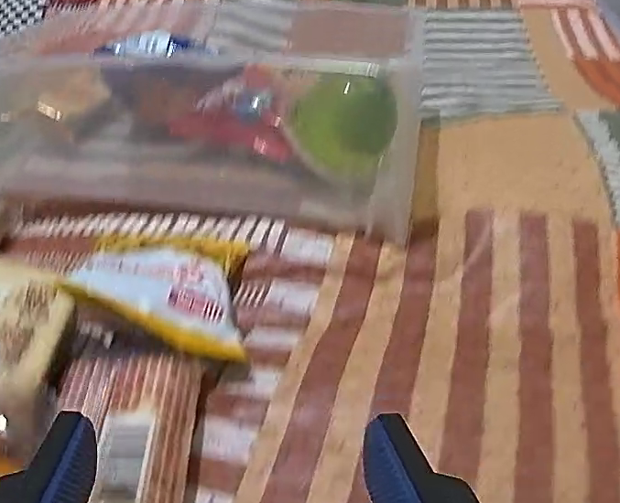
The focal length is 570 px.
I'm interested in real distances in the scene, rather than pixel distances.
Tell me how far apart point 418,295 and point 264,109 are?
9.3 cm

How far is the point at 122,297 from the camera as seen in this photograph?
17.3 centimetres

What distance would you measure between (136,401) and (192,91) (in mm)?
125

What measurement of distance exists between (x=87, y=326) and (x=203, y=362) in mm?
41

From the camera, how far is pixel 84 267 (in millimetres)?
182

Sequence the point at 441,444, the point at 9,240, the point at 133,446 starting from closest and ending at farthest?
the point at 133,446 → the point at 441,444 → the point at 9,240

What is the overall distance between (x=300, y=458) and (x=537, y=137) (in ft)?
0.718

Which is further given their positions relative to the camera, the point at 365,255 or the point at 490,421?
the point at 365,255

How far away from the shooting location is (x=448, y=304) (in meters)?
0.213

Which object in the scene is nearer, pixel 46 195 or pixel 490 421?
pixel 490 421

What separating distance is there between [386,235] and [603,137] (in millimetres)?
144

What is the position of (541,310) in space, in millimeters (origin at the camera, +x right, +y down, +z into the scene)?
(89, 21, 203)

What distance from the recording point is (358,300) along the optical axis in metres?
0.217

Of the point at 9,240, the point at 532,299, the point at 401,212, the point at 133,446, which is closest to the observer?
the point at 133,446

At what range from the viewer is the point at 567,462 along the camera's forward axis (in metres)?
0.151

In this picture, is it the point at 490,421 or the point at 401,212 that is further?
the point at 401,212

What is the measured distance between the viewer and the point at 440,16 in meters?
0.544

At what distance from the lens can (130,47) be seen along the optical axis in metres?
0.289

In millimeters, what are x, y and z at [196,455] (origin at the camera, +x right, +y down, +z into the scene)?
(-33, 61, 158)

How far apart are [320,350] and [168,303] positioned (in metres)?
0.054

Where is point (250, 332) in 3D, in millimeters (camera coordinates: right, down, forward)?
(-22, 30, 205)

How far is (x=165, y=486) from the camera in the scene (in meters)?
0.132

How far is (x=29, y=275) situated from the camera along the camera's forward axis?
0.181m
